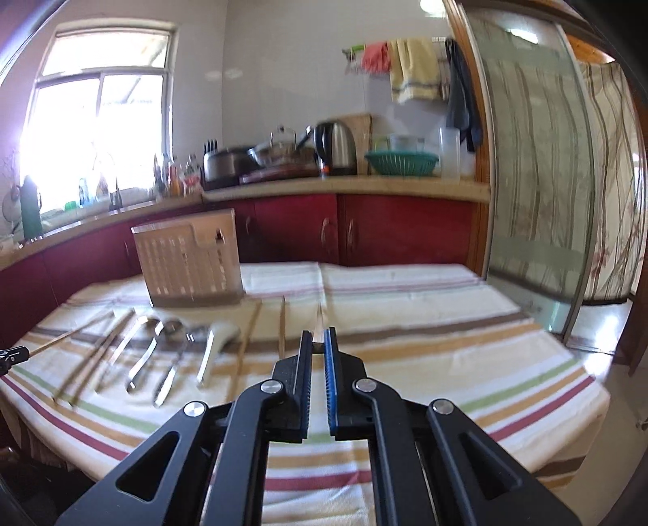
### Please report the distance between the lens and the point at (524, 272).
Seen from the camera, the point at (524, 272) lies at a depth of 1.052 metres.

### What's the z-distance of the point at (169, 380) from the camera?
The point at (169, 380) appears at a camera distance of 0.217 metres.

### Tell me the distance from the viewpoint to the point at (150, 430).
The camera is separated from the point at (150, 430) by 0.154 metres.

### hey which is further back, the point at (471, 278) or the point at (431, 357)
Ranking the point at (471, 278) and the point at (431, 357) by depth, the farther comes out as the point at (471, 278).

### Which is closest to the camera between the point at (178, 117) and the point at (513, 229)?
From the camera's viewpoint, the closer of the point at (178, 117) and the point at (513, 229) is the point at (513, 229).

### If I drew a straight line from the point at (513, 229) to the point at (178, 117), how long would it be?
The distance separating the point at (513, 229) and the point at (178, 117) is roughly 2.226 metres.

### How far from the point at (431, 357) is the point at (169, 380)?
The point at (169, 380) and the point at (431, 357) are 0.287 metres apart.

